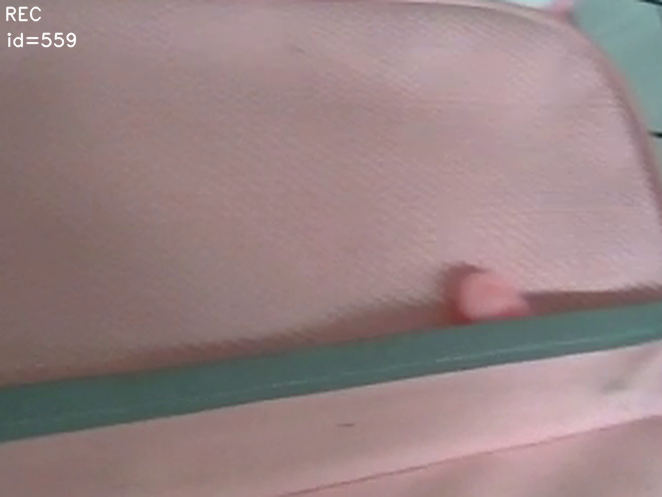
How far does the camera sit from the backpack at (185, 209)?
Around 17.0 cm.
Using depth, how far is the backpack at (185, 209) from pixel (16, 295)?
Best guess: 3.7 cm.
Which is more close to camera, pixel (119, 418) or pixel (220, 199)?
Should be pixel (119, 418).
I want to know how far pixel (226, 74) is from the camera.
Close to 18.5 cm.
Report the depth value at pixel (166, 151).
The depth is 17.3 cm.
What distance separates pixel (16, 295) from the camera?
I'd say 15.1 cm.
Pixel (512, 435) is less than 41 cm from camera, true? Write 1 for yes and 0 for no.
1
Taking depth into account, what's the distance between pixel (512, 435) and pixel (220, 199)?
It's about 7.7 cm.
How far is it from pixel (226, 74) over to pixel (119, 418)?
I'd say 7.8 cm.
